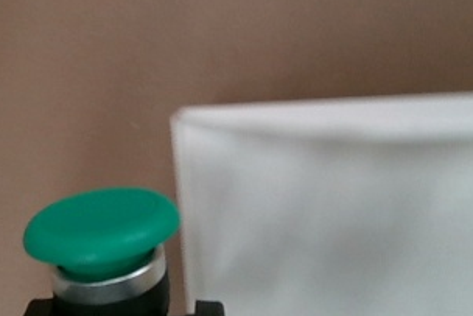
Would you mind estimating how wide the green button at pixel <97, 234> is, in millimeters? 36 millimeters
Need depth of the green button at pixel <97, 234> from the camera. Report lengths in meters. 0.138 meters
